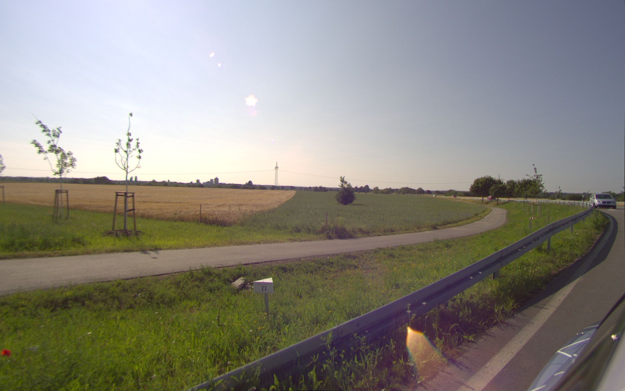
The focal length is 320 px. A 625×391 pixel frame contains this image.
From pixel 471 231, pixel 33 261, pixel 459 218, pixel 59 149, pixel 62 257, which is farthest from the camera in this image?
pixel 459 218

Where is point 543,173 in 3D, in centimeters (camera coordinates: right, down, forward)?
(2675, -197, 3672)

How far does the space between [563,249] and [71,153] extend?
2530cm

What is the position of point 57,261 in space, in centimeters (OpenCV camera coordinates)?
(-622, 165, 802)

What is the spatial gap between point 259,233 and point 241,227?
2109 mm

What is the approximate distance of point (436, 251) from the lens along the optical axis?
13.7m

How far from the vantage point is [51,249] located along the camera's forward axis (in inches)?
363

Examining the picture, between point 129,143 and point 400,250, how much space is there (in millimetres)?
11969

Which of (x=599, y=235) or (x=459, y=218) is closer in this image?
(x=599, y=235)

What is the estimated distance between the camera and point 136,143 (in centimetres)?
1398

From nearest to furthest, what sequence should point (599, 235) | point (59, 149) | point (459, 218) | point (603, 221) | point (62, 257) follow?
point (62, 257)
point (599, 235)
point (603, 221)
point (59, 149)
point (459, 218)

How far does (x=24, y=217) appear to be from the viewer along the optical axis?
19143mm

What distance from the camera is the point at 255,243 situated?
41.4 feet

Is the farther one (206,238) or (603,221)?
(603,221)

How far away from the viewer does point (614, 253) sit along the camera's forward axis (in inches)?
314

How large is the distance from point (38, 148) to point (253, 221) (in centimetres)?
1362

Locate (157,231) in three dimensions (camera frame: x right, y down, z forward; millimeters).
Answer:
(-6761, 1729, 14499)

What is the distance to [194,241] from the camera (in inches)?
484

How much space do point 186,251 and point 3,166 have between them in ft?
102

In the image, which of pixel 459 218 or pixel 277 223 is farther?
pixel 459 218

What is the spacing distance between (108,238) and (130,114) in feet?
17.9

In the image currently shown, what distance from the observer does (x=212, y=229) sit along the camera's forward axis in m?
17.1

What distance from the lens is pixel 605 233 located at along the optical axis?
11815mm
